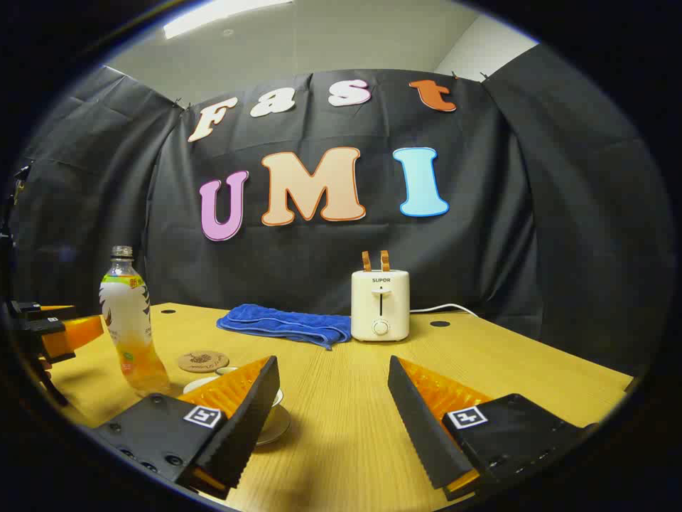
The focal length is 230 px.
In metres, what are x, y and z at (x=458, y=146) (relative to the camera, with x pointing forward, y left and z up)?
(0.686, -0.444, 0.470)

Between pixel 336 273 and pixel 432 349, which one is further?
pixel 336 273

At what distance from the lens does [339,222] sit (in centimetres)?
77.7

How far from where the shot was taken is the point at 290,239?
2.634 feet

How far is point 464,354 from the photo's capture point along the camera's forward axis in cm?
33.7

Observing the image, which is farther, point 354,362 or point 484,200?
point 484,200

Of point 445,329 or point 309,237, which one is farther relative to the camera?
point 309,237

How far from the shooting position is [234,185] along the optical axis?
849 millimetres

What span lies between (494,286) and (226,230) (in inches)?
40.25

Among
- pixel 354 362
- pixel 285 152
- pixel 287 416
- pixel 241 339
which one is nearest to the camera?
pixel 287 416

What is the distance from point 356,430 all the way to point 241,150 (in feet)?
3.760

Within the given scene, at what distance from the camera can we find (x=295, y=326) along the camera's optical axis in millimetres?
487

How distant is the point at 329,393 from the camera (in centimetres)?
24.9

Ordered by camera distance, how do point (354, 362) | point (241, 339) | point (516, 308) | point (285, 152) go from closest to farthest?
point (354, 362) < point (241, 339) < point (516, 308) < point (285, 152)

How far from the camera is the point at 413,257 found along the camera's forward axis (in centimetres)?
70.3

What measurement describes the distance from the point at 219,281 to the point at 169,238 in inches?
16.78

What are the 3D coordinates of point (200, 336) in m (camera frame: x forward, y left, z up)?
(0.428, 0.329, -0.212)

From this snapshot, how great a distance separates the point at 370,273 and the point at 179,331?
501 millimetres

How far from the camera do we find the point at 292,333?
0.459 meters

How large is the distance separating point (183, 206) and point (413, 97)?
4.023ft

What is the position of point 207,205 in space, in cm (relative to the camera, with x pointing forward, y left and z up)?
(87.3, 59.9, 26.3)

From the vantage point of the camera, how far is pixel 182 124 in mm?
974

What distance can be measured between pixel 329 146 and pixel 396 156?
270mm
